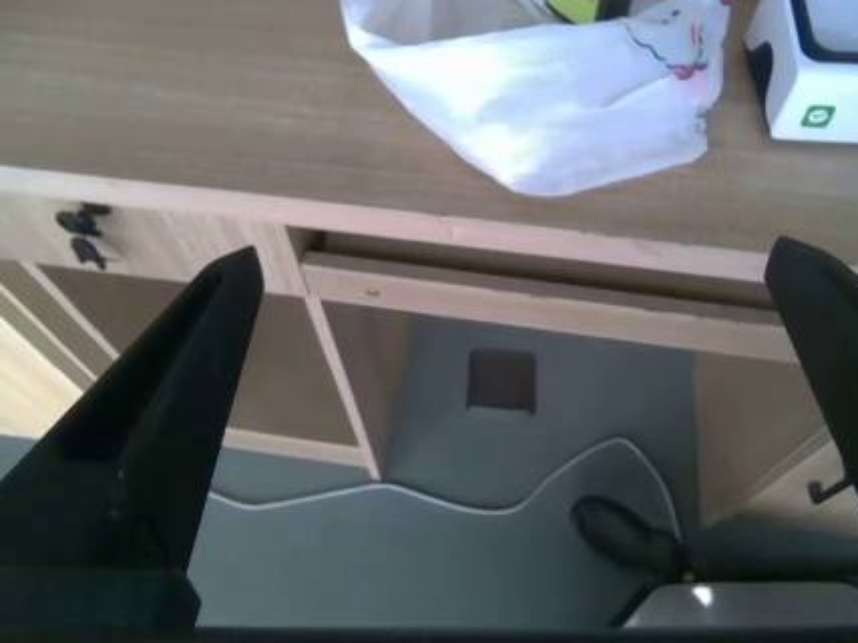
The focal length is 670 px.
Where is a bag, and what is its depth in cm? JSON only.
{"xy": [551, 91], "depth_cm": 37.6}
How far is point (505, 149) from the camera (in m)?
0.390
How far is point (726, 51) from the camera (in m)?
0.505
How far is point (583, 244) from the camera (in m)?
0.417
